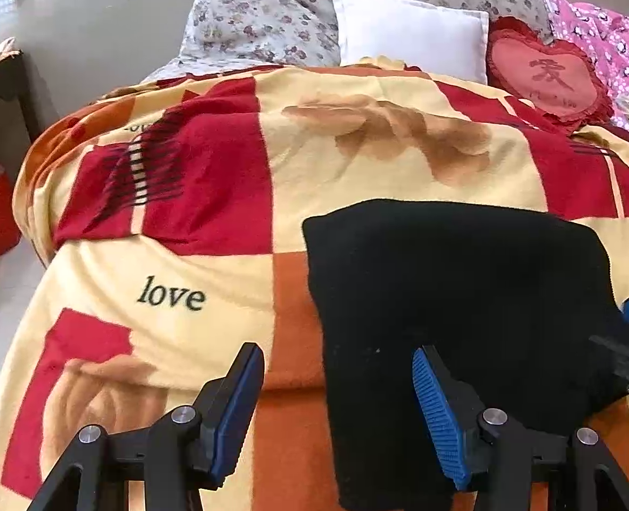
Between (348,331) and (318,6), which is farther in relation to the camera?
(318,6)

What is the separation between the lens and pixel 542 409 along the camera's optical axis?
123 millimetres

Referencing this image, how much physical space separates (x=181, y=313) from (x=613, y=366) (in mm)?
255

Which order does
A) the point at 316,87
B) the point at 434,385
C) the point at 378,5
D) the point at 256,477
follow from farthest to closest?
the point at 378,5
the point at 316,87
the point at 256,477
the point at 434,385

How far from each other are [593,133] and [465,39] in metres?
0.391

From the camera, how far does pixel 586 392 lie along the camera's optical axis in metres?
0.123

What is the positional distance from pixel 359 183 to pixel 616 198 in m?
0.310

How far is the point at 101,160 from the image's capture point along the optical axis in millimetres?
281

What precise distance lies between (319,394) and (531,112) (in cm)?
51.8

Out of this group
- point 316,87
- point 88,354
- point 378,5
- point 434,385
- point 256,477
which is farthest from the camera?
point 378,5

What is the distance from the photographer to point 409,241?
164mm

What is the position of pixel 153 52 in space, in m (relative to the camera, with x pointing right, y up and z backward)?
(-0.635, 0.789, -1.004)

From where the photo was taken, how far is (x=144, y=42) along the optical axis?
96.8 centimetres

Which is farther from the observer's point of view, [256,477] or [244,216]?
[244,216]

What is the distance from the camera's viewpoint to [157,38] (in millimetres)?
963

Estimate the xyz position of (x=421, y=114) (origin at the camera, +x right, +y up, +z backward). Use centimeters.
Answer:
(9.7, 13.1, -27.6)

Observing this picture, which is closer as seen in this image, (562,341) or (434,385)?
(434,385)

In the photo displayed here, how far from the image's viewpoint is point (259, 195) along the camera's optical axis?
28.0cm

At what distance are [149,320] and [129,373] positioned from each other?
0.042m

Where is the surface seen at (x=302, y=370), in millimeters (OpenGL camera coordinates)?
(-7, -66, -183)

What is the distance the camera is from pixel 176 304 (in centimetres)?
21.7

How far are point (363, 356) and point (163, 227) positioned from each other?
211 millimetres

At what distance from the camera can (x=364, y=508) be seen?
0.332 feet
